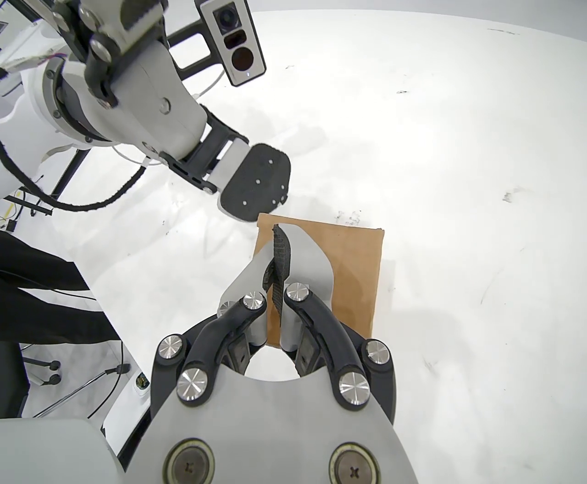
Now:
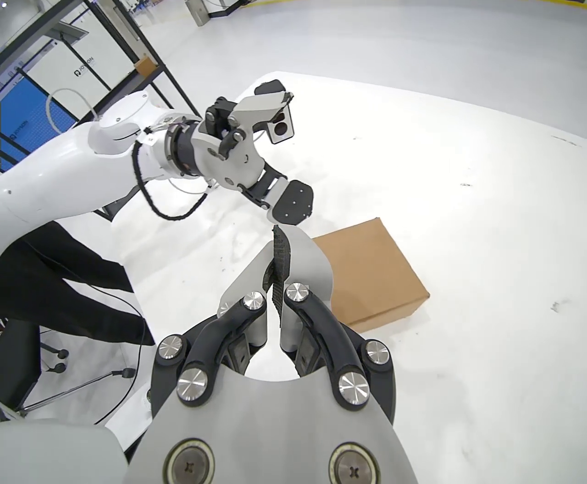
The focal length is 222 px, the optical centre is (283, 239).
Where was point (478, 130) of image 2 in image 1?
[413, 35]
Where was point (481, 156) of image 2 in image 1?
[419, 61]
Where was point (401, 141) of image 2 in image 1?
[335, 62]
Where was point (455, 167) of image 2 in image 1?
[393, 77]
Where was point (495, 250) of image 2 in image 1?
[439, 154]
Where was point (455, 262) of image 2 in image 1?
[399, 174]
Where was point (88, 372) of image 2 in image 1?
[83, 377]
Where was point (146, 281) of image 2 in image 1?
[91, 265]
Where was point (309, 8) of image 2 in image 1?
out of view
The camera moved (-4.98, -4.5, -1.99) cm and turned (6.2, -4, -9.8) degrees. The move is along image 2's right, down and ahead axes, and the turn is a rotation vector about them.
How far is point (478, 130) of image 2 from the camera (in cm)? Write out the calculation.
Same point in image 1: (413, 35)
Lens distortion: too large to triangulate
Estimated depth ~ 28.9 cm
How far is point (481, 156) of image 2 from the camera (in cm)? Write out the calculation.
Same point in image 1: (419, 61)
Lens distortion: too large to triangulate
Estimated depth ~ 27.1 cm
